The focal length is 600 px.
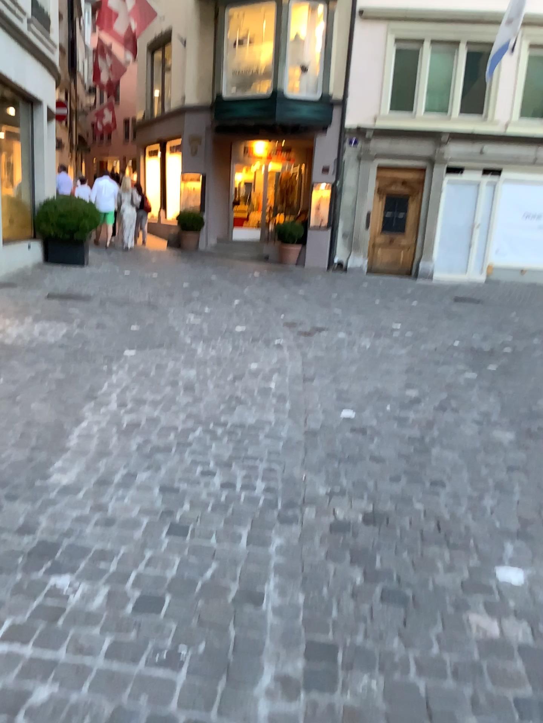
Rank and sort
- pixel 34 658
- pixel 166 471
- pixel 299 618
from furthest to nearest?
pixel 166 471
pixel 299 618
pixel 34 658

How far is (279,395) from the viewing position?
3982mm

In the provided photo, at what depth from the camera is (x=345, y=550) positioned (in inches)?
88.1

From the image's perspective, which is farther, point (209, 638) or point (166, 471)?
point (166, 471)

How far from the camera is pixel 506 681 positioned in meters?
1.66

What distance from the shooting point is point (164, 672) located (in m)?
1.60

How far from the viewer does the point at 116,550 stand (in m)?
2.12

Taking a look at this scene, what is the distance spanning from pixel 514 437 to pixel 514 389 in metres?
0.98

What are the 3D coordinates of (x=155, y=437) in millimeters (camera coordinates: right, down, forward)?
(-602, 442, 3141)

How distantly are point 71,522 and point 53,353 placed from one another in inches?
95.8

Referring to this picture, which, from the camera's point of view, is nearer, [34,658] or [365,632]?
[34,658]

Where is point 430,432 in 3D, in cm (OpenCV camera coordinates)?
(93, 46, 349)

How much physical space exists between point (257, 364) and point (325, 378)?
570 millimetres

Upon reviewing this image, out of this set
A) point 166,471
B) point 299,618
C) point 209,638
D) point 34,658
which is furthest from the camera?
point 166,471

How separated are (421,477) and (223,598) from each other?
4.37 ft

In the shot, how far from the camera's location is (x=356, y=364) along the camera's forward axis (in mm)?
4793

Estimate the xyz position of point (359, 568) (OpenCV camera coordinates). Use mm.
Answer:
(316, 763, 2133)

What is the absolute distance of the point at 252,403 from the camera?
12.4 feet

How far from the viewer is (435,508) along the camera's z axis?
8.52 feet

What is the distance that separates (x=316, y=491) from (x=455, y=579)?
2.51ft

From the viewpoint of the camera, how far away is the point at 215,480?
2.72 meters

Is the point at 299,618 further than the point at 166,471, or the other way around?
the point at 166,471

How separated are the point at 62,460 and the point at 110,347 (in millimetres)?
2085
